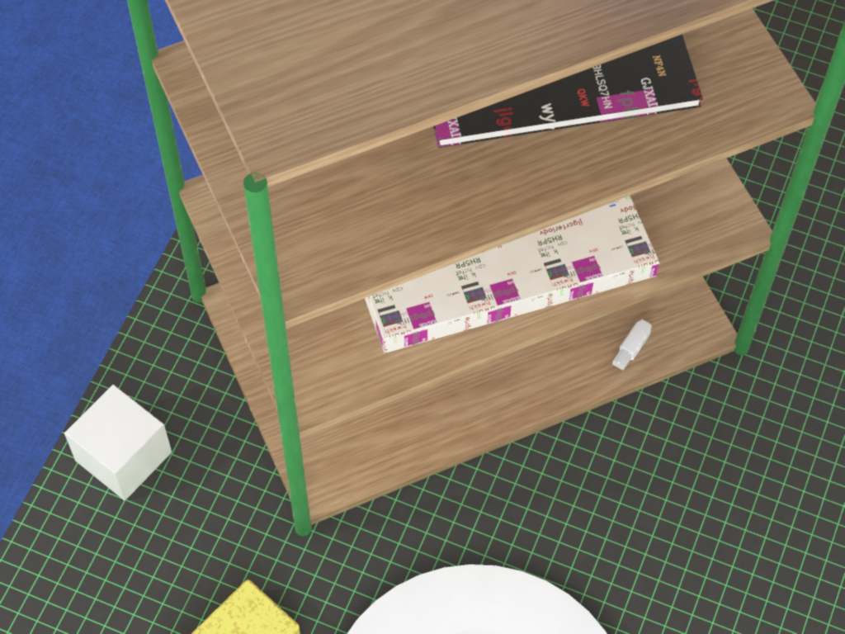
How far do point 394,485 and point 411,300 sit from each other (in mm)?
220

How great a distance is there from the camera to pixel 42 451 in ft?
8.246

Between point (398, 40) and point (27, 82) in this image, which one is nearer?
point (398, 40)

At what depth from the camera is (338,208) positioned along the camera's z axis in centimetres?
129.1

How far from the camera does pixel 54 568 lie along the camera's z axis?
155.6 centimetres

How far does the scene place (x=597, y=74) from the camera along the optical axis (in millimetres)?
1335

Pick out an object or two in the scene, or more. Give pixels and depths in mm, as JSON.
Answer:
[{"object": "cube", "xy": [118, 442], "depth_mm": 1547}]

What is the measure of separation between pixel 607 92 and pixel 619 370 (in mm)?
381

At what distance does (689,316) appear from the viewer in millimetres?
1667

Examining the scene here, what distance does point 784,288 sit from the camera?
5.555 ft

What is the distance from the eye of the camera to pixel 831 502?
1.590m

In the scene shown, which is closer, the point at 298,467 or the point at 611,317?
the point at 298,467

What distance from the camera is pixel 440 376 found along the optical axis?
4.697ft

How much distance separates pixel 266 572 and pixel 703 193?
1.622ft

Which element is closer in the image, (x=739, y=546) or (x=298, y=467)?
(x=298, y=467)

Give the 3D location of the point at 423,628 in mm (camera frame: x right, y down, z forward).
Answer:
(1, 264, 1525)

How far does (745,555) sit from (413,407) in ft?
1.051

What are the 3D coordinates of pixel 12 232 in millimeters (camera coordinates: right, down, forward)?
(-610, -126, 2683)
